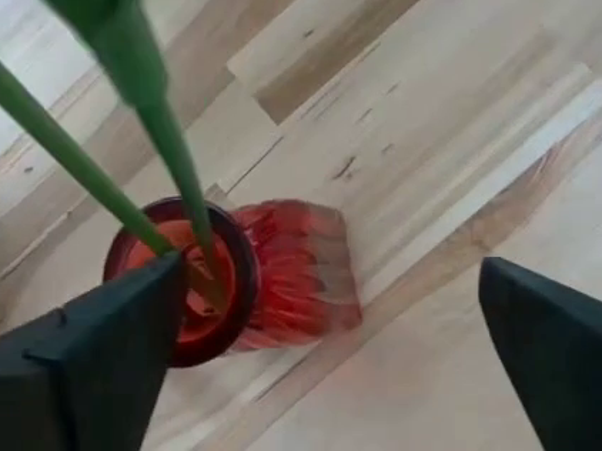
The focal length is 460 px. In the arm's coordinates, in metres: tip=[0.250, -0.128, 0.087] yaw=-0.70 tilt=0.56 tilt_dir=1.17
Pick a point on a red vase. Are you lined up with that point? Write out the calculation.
Red vase: at (287, 280)
Spot straight below the gripper: (362, 280)
Error right in the picture ≈ -0.016 m
Error up in the picture ≈ -0.001 m
Picture right, in the arm's axes = (cos(yaw), sin(yaw)) = (cos(-0.70), sin(-0.70)) = (0.765, -0.644)
Picture up, in the arm's axes = (-sin(yaw), cos(yaw)) = (0.644, 0.765)
Move = error right × picture right + error up × picture up = -0.016 × (0.765, -0.644) + (-0.001) × (0.644, 0.765) = (-0.013, 0.010) m
Target = tip + move = (0.250, -0.128) + (-0.013, 0.010) = (0.237, -0.118) m
Distance to move = √((-0.013)² + 0.010²) = 0.016 m
Lined up (within 0.02 m)? 0.016 < 0.02, so yes
